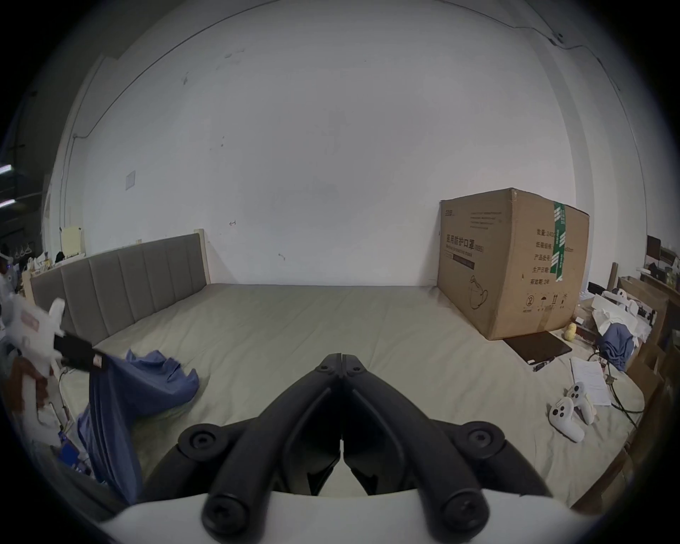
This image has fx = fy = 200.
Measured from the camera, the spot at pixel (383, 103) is 88 cm away.
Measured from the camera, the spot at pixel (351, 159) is 100 cm away.
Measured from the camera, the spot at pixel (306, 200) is 109 cm away.
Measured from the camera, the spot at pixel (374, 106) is 89 cm away.
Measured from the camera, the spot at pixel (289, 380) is 43 cm away.
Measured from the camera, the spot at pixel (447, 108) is 84 cm away.
